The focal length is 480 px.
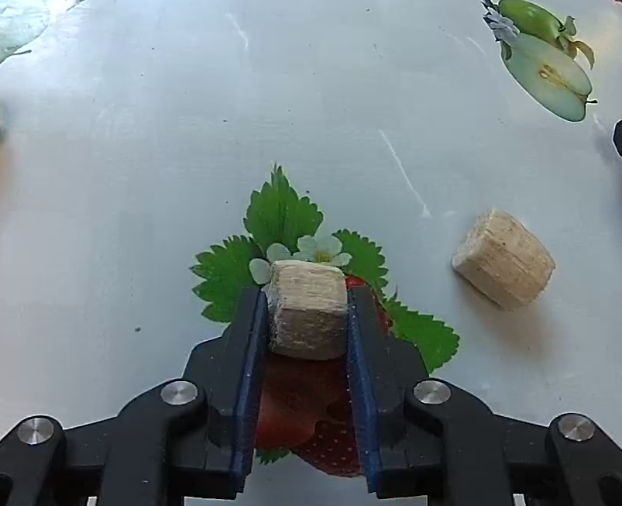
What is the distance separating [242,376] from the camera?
89 millimetres

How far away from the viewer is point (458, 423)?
75mm

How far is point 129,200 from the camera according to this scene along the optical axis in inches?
5.51

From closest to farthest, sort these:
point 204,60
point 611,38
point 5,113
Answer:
point 5,113 < point 204,60 < point 611,38

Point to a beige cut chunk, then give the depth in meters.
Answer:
(306, 308), 0.112 meters

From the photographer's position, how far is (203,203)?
0.14m

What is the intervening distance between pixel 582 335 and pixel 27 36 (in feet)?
0.81

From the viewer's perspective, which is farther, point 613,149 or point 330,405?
point 613,149

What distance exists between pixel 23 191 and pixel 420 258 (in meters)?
0.13

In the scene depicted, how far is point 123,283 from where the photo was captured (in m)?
0.13

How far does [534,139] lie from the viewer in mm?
185

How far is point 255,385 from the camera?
9.2 centimetres

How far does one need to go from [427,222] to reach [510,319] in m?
0.04

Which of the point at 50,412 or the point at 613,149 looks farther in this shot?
the point at 613,149

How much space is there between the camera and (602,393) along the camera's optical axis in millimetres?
145

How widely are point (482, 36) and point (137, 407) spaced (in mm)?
217

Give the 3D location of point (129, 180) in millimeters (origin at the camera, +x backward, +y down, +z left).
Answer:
(-142, -22, 57)

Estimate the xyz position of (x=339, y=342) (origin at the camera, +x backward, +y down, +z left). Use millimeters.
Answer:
(-118, 22, -7)
